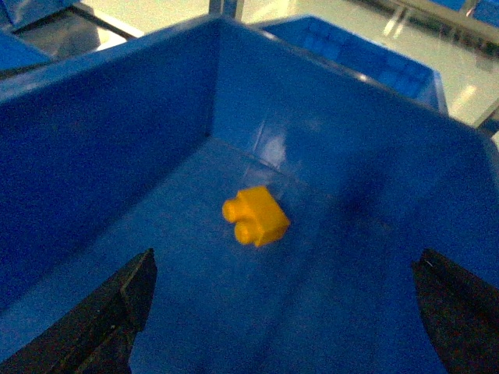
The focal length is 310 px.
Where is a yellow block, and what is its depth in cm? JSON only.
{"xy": [256, 217], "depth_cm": 34.8}
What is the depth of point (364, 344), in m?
0.310
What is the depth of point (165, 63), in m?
0.308
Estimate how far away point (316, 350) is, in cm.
29.5
